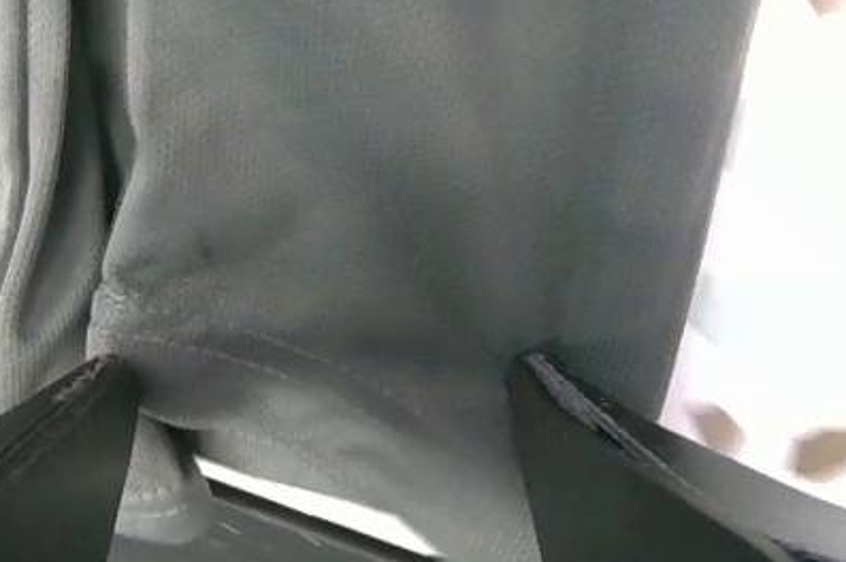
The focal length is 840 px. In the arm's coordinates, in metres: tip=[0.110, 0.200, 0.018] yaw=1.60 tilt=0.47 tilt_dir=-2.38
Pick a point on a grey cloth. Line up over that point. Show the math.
Grey cloth: at (399, 43)
Where the gripper would land: (320, 375)
Gap right in the picture ≈ 0.010 m
Gap up in the picture ≈ 0.059 m
Picture right, in the arm's axes = (cos(yaw), sin(yaw)) = (cos(1.60), sin(1.60)) = (-0.029, 1.000)
Picture up, in the arm's axes = (-sin(yaw), cos(yaw)) = (-1.000, -0.029)
Move = gap right * picture right + gap up * picture up = 0.010 * (-0.029, 1.000) + 0.059 * (-1.000, -0.029) = (-0.059, 0.008) m
New position = tip + move = (0.110, 0.200) + (-0.059, 0.008) = (0.051, 0.208) m
Length of the move = sqrt((-0.059)^2 + 0.008^2) = 0.060 m
Already lined up (within 0.02 m)? 0.060 >= 0.02, so no
